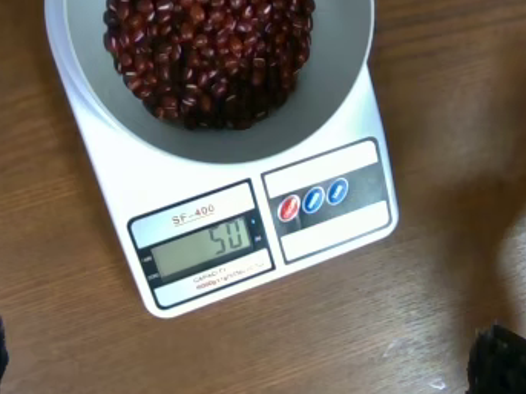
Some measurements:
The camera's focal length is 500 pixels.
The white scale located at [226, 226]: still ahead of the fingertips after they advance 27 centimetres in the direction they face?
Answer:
No
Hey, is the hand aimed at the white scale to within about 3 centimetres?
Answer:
No
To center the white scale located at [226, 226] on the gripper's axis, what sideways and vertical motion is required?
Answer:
1.1 centimetres left / 7.1 centimetres down
